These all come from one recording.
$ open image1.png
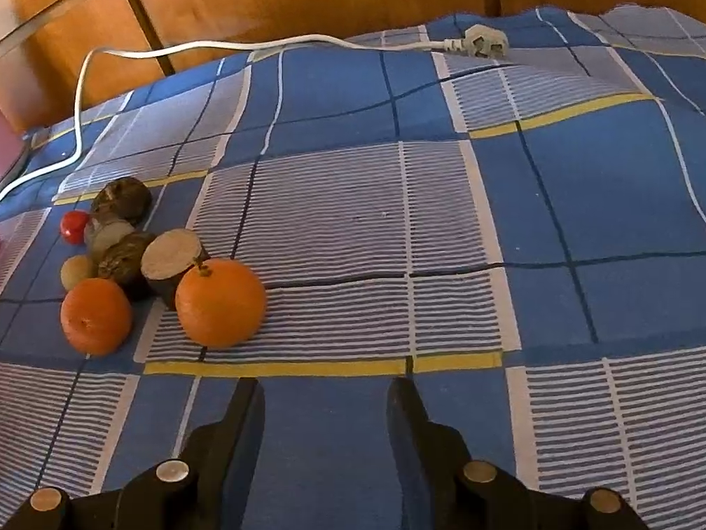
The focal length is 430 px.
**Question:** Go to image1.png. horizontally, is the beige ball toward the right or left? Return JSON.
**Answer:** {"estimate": "left"}

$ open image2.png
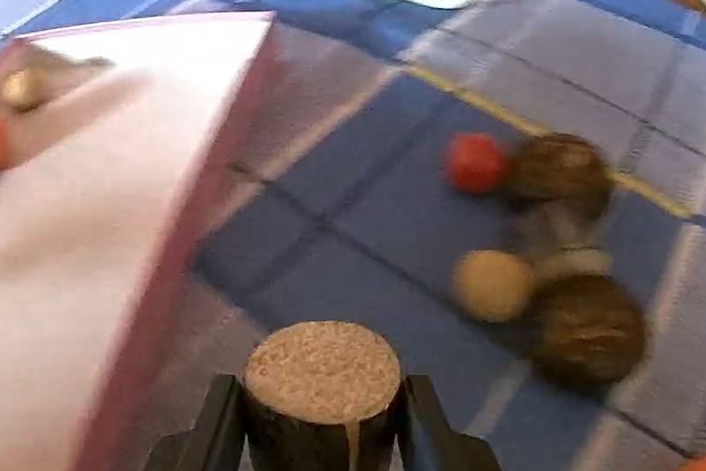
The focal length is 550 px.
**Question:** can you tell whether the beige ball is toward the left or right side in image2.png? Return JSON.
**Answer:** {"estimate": "right"}

